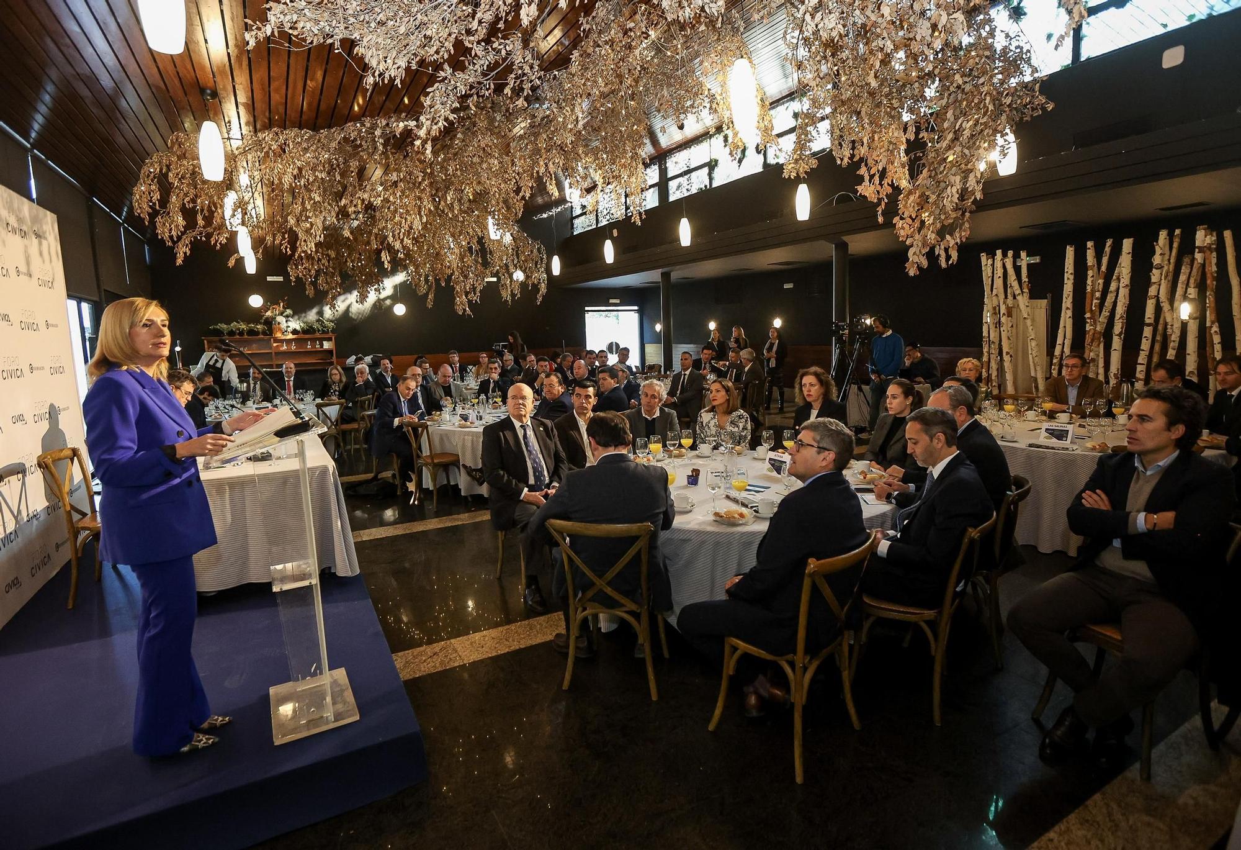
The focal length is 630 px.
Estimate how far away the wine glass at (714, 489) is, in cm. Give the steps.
Edge pixels: (715, 468), (712, 510)
True size ≈ 23.8 cm
Apparent size = √((715 - 712)² + (510 - 468)²) = 42 px
Distance = focal length · true size / apparent size = 630 · 23.8 / 42 = 357.0 cm
